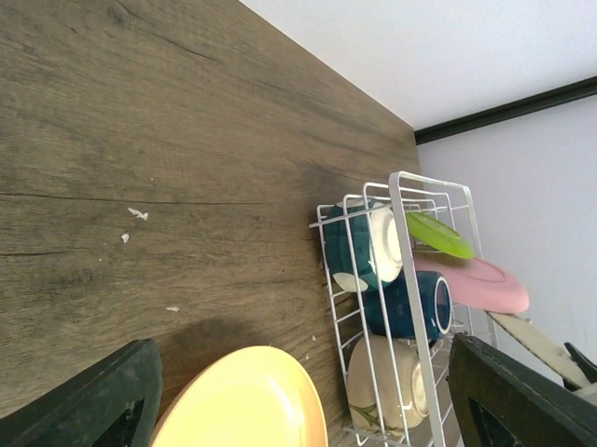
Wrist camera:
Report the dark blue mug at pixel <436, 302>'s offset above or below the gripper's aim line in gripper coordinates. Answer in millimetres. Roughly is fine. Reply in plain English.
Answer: It's 189 millimeters down.
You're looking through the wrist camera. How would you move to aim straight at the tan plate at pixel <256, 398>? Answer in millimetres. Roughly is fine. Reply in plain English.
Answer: 39 millimeters left and 182 millimeters down.
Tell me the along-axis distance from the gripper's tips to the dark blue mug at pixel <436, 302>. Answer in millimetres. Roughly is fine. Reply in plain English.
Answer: Approx. 279 millimeters.
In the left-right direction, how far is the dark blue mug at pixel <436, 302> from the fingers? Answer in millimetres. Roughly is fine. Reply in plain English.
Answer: 156 millimeters right, more or less.
